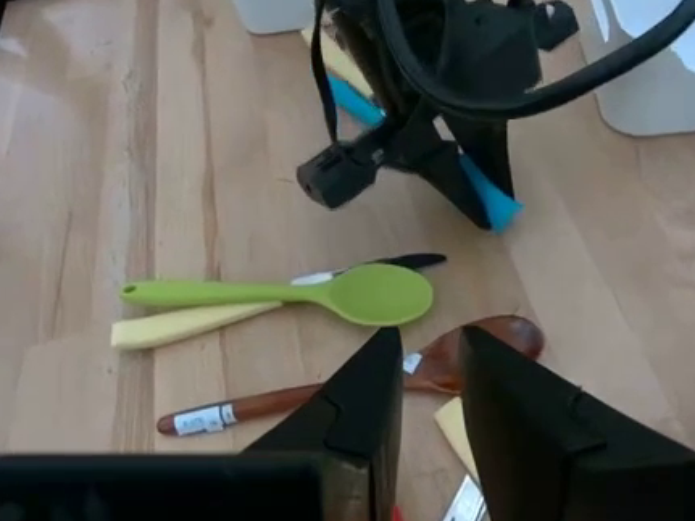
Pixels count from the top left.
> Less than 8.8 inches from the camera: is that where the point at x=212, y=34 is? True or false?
False
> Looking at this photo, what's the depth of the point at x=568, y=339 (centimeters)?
About 29 centimeters from the camera.
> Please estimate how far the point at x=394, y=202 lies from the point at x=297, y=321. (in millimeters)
It comes to 108 millimeters.
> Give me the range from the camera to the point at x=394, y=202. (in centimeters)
It's about 37 centimeters away.
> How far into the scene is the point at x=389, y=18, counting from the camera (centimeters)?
I'd say 21 centimeters.
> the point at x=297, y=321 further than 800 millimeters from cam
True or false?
False
